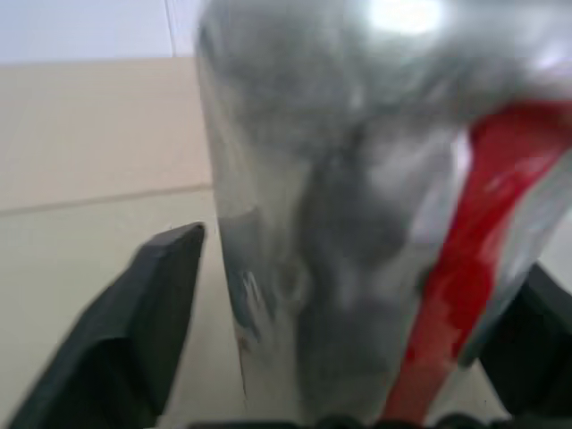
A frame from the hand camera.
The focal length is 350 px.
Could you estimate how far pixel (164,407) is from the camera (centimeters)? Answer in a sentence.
In camera coordinates, pixel (164,407) has a depth of 6.9 centimeters.
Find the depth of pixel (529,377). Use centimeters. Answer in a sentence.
The z-distance from the camera to pixel (529,377) is 6.7 centimeters.
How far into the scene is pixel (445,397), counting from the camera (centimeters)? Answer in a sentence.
Measured from the camera, pixel (445,397) is 7.8 centimeters away.
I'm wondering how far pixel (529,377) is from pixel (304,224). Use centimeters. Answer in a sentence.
The straight-line distance between pixel (304,224) and pixel (529,377) is 5.2 centimeters.
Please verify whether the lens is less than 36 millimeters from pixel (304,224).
No.
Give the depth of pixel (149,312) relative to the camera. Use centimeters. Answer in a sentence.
Pixel (149,312) lies at roughly 6.4 centimeters from the camera.
